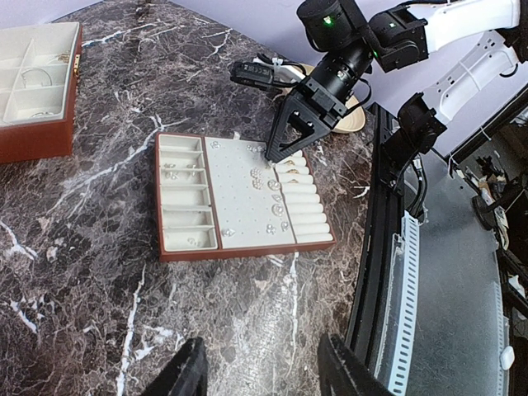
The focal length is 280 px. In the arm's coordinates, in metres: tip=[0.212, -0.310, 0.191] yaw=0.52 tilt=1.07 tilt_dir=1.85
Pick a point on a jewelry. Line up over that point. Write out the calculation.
Jewelry: at (34, 69)
Going straight down, the gripper lands at: (185, 359)
Error right in the image ~ -0.276 m
Error up in the image ~ 0.300 m
Image right, in the arm's axes = (cos(yaw), sin(yaw)) = (cos(0.52), sin(0.52)) = (0.868, 0.497)
Image up, in the arm's axes = (-sin(yaw), cos(yaw)) = (-0.497, 0.868)
Move = error right * image right + error up * image up = -0.276 * (0.868, 0.497) + 0.300 * (-0.497, 0.868) = (-0.389, 0.123) m
New position = tip + move = (0.212, -0.310) + (-0.389, 0.123) = (-0.177, -0.187) m
Distance to move = sqrt((-0.389)**2 + 0.123**2) = 0.408 m
Lined up to begin with (within 0.02 m)? 0.408 >= 0.02, so no
